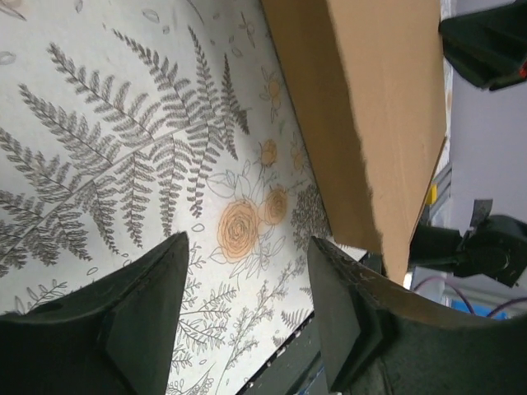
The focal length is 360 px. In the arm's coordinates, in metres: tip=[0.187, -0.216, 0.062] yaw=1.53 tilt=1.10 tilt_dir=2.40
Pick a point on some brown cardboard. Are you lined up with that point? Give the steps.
Brown cardboard: pixel (359, 47)
Going straight down, the gripper lands at: (167, 229)
Error right in the image ≈ 0.097 m
Error up in the image ≈ 0.102 m
Image right, in the arm's axes = (cos(yaw), sin(yaw)) = (cos(1.53), sin(1.53)) = (0.041, 0.999)
Image up, in the arm's axes = (-sin(yaw), cos(yaw)) = (-0.999, 0.041)
Move = error right × image right + error up × image up = 0.097 × (0.041, 0.999) + 0.102 × (-0.999, 0.041) = (-0.098, 0.101) m
New position = tip + move = (0.187, -0.216) + (-0.098, 0.101) = (0.089, -0.115) m
Distance to move = √((-0.098)² + 0.101²) = 0.141 m
Lined up (within 0.02 m)? 0.141 ≥ 0.02, so no
